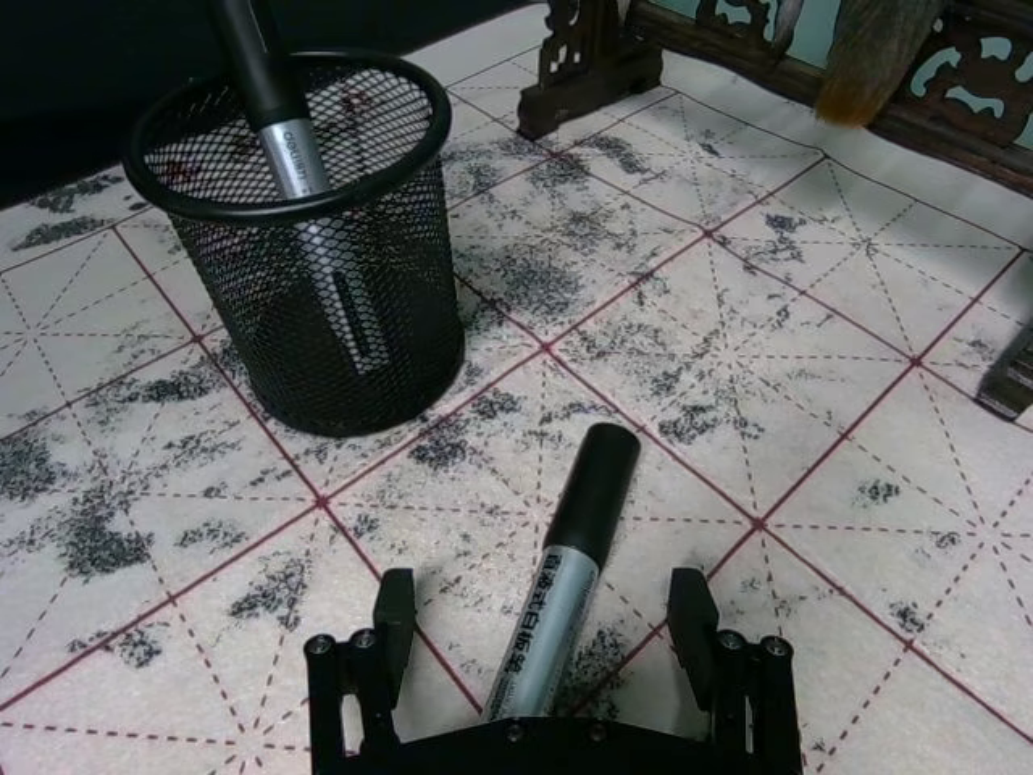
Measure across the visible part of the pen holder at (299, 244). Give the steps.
Physical size ≈ 7.5 cm
Opposite edges: (187, 252), (448, 238)
Apparent size = √((448 − 187)² + (252 − 238)²) = 261 px
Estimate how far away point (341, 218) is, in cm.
15.9
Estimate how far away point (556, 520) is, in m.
0.19
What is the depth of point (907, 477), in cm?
21.0
